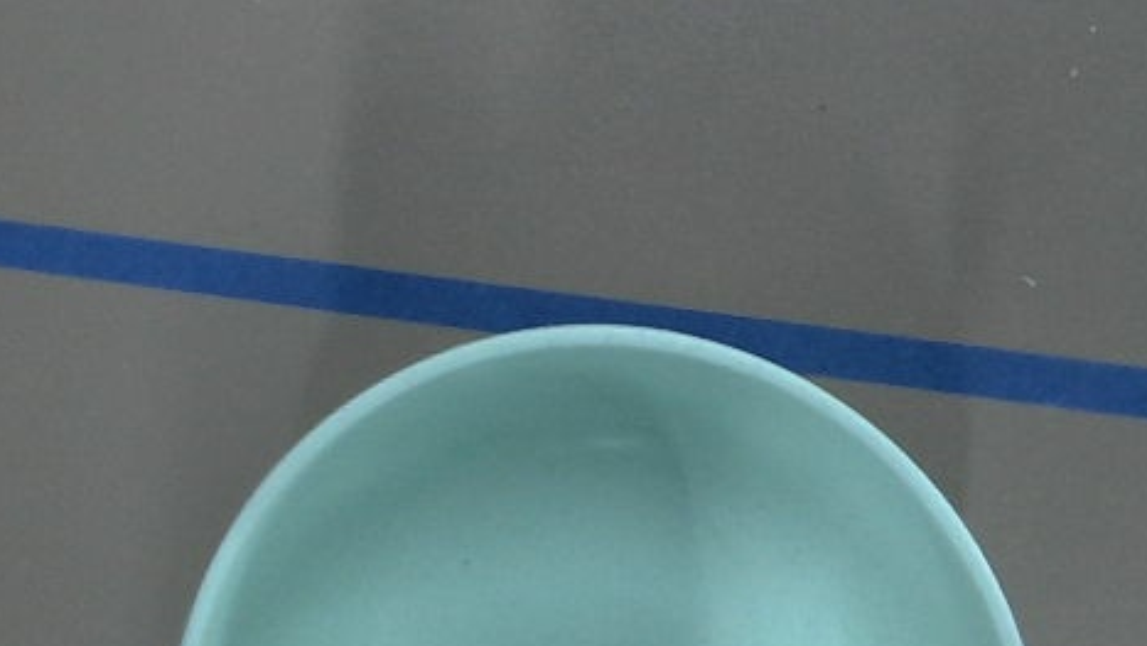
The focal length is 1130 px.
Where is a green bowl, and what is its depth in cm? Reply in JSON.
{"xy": [578, 553], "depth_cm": 22.4}
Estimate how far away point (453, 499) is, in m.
0.218
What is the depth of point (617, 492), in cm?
22.3
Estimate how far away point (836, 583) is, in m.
0.213
